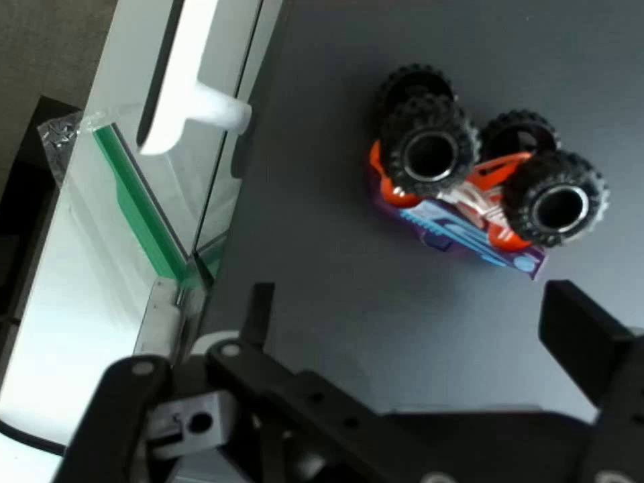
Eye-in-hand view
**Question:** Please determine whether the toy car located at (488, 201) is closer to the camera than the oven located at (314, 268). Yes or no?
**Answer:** Yes.

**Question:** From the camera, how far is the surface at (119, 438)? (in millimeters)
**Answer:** 87 mm.

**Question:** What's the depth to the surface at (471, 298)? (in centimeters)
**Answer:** 18.8 cm.

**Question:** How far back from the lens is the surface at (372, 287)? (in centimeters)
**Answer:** 18.2 cm.

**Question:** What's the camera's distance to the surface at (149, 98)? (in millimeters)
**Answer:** 172 mm.

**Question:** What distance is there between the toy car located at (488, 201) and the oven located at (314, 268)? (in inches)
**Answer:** 2.5 in.

